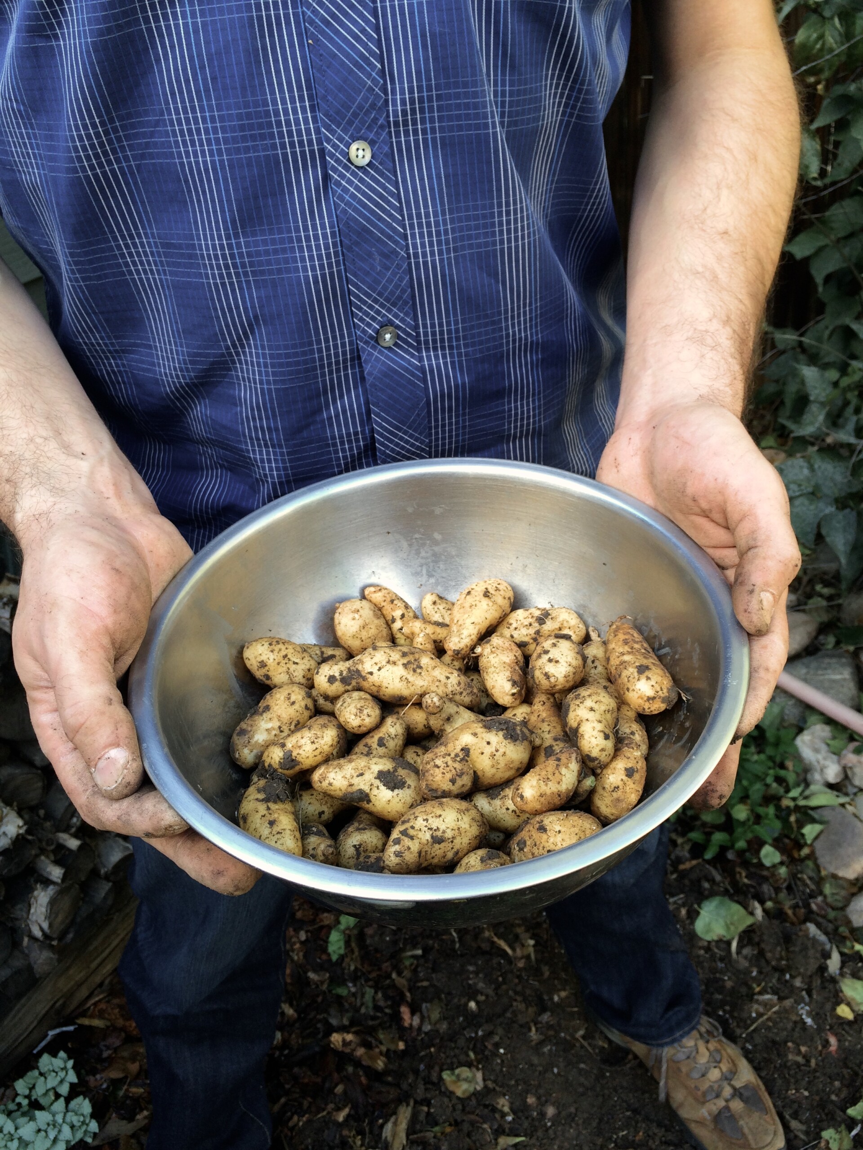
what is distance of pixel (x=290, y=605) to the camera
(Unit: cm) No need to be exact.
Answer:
Depth: 73 cm.
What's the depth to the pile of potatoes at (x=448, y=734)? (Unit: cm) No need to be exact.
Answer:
The camera is 69 cm from the pile of potatoes at (x=448, y=734).
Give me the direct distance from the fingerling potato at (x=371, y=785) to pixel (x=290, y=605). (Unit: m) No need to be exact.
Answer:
Close to 0.12 m.
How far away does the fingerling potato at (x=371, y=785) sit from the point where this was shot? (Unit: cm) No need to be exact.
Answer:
Estimated at 65 cm.
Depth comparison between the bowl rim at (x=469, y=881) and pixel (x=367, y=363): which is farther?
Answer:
My answer is pixel (x=367, y=363).
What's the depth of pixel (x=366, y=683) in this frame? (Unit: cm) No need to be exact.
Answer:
70 cm.
